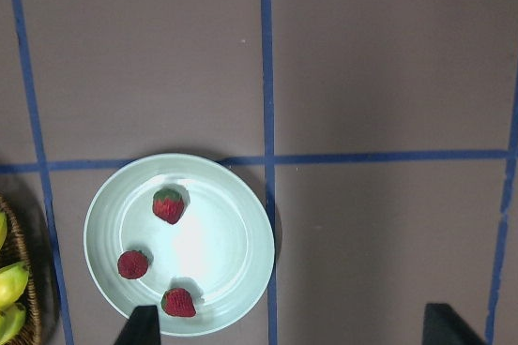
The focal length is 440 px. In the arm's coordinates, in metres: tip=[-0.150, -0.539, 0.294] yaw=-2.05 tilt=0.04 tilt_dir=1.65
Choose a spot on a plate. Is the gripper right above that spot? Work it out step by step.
Plate: pixel (215, 254)
Going straight down, the gripper lands at: (287, 182)
Gap right in the picture ≈ -0.078 m
Gap up in the picture ≈ -0.076 m
Picture right, in the arm's axes = (cos(yaw), sin(yaw)) = (cos(-2.05), sin(-2.05)) = (-0.461, -0.887)
Picture up, in the arm's axes = (-sin(yaw), cos(yaw)) = (0.887, -0.461)
Move = gap right * picture right + gap up * picture up = -0.078 * (-0.461, -0.887) + (-0.076) * (0.887, -0.461) = (-0.031, 0.104) m
Target = tip + move = (-0.150, -0.539) + (-0.031, 0.104) = (-0.181, -0.435) m
Length of the move = sqrt((-0.031)^2 + 0.104^2) = 0.109 m
Lined up (within 0.02 m)? 0.109 >= 0.02, so no
